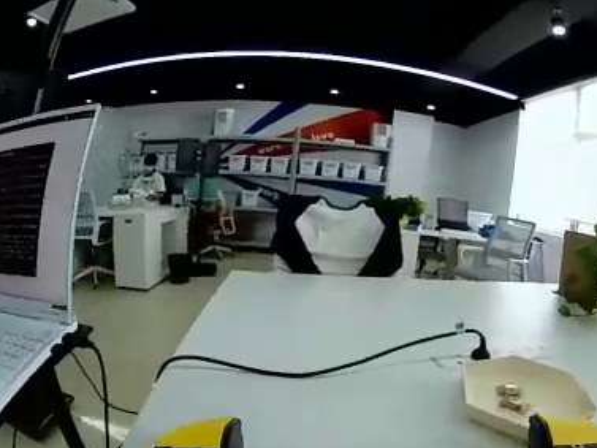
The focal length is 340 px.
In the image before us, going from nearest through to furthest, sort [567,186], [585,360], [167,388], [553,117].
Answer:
[167,388]
[585,360]
[567,186]
[553,117]

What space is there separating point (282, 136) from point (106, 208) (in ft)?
9.28

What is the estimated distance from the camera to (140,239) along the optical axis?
2.95 metres

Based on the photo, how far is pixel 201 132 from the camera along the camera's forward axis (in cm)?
515.1

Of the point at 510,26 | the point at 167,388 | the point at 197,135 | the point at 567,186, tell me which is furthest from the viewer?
the point at 197,135

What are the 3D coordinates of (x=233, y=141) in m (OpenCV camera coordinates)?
(-1.071, -1.302, 5.145)

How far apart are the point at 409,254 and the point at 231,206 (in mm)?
3014

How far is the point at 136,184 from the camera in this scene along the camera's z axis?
4116 millimetres

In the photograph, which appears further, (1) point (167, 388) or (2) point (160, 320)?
(2) point (160, 320)

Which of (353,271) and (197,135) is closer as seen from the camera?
(353,271)

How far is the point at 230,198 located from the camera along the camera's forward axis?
503.9 centimetres

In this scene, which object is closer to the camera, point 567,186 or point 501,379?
point 501,379

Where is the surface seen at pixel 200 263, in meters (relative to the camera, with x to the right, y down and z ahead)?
(-1.137, 0.411, 3.692)

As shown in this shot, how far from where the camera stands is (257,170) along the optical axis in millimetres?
5002

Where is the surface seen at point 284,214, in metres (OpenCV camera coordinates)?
(-0.051, -0.034, 1.176)

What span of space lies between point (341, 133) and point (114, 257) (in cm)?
370.2

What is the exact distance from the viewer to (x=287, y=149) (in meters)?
5.12

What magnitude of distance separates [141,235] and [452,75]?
151.48 inches

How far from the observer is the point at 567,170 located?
8.511ft

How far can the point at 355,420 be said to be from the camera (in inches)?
13.72

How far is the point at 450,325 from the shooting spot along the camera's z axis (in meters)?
0.66

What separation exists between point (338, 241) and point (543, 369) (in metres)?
0.84

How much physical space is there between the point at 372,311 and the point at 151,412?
0.55m
